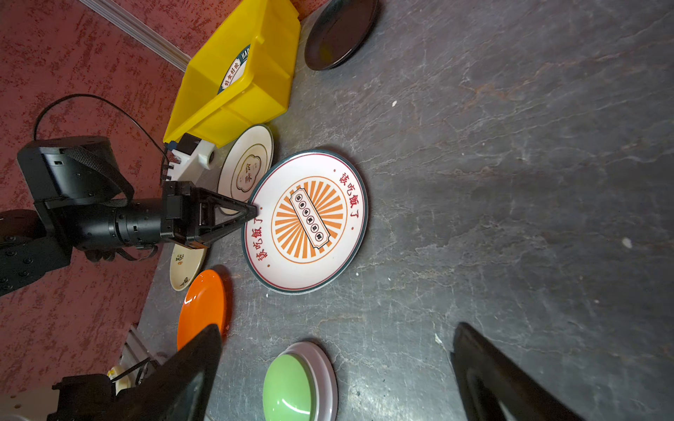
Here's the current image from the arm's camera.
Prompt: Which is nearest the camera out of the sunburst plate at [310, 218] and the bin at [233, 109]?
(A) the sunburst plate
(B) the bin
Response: (A) the sunburst plate

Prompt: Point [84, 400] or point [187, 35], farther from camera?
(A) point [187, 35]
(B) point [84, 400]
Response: (A) point [187, 35]

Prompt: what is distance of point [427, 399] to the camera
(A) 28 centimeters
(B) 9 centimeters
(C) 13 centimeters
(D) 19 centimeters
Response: (D) 19 centimeters

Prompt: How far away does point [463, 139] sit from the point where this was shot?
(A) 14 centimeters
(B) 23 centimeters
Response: (B) 23 centimeters

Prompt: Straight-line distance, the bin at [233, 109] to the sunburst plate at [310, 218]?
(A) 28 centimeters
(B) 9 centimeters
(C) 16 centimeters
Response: (A) 28 centimeters

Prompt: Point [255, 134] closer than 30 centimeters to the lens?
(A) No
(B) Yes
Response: (A) No

